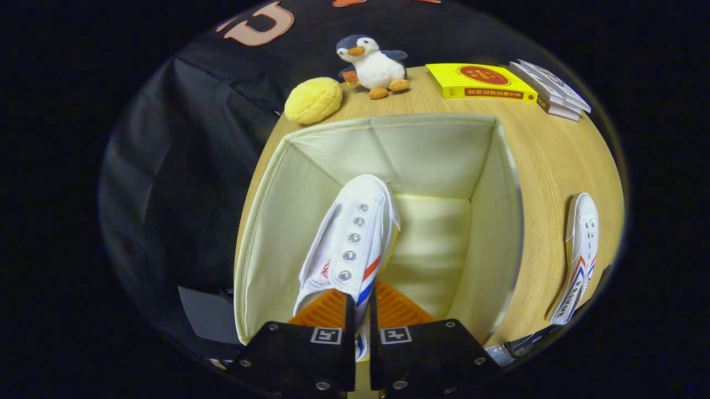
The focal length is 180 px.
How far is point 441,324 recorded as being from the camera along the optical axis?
63 mm

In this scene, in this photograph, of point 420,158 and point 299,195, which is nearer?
point 420,158

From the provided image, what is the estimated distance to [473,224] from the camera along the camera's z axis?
18.8 cm

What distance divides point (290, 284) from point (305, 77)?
36.47 inches

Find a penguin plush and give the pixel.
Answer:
(374, 64)

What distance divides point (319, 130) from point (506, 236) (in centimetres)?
17.3

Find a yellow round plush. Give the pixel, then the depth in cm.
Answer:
[313,100], 36.1 cm

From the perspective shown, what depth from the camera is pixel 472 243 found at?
7.09 inches

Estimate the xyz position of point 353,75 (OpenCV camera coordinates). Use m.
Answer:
(-0.021, -0.394, 0.356)

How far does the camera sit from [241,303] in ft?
0.41

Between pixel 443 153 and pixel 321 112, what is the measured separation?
384 mm

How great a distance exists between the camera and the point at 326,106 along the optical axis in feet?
1.27

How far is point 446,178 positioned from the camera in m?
0.18

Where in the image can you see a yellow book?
(480, 81)

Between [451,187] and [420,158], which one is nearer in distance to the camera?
[420,158]

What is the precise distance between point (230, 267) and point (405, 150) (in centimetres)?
109.6

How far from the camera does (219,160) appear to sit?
0.71m

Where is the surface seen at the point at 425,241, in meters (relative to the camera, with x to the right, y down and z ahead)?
(0.088, 0.054, 0.232)

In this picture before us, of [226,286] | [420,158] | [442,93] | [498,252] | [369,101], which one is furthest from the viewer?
[226,286]

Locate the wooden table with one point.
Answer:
(554, 160)

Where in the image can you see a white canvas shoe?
(353, 239)

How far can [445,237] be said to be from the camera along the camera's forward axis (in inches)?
8.76

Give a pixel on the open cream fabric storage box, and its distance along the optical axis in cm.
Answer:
(267, 221), 16.0 cm
